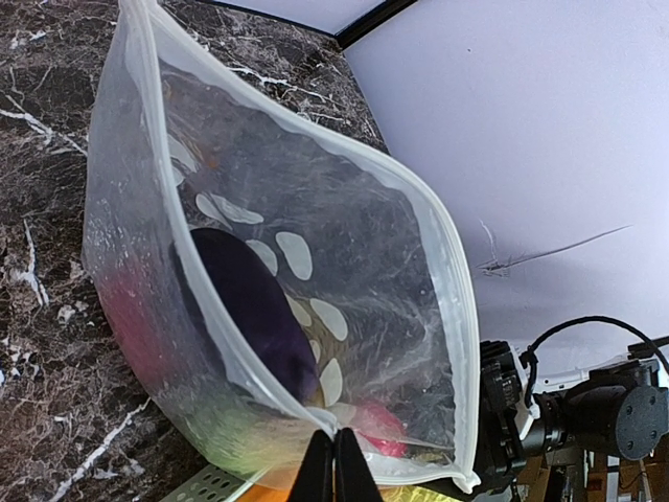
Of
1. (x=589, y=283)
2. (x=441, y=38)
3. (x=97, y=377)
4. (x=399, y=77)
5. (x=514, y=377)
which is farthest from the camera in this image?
(x=399, y=77)

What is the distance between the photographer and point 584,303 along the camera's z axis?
0.58 meters

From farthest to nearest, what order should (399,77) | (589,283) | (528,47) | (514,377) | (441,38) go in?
1. (399,77)
2. (441,38)
3. (589,283)
4. (528,47)
5. (514,377)

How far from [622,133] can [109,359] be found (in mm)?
799

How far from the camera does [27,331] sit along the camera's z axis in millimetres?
199

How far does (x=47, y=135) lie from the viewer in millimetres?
240

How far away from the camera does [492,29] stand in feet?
1.82

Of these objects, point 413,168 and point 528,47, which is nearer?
point 528,47

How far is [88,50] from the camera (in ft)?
0.92

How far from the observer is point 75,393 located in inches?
8.41

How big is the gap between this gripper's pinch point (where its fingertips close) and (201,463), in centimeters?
23.7

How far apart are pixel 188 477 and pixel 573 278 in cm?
70.6

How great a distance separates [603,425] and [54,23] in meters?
0.61

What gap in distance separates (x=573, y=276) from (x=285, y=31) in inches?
27.87

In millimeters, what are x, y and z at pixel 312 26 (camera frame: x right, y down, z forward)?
(-28, -464, 639)

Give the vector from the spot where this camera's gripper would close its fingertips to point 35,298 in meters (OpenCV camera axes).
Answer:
(-0.224, -0.019, 0.117)

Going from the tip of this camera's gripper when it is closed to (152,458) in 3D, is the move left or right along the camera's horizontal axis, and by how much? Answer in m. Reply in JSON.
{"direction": "left", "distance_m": 0.044}

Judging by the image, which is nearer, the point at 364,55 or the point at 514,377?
the point at 514,377

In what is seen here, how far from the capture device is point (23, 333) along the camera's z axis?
0.644 feet

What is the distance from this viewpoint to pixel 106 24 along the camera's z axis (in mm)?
298

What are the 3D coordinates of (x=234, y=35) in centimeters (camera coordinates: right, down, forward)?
(-13.4, -32.0, 45.1)

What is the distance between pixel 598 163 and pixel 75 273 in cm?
77.1

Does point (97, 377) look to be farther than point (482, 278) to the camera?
No

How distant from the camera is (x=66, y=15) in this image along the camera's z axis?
0.856 ft

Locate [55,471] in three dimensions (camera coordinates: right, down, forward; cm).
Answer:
(-20.2, 16.4, 18.0)

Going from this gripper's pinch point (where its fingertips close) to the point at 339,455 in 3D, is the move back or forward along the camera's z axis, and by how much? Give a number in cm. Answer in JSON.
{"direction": "back", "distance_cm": 1.8}

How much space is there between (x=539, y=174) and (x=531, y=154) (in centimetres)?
4.1
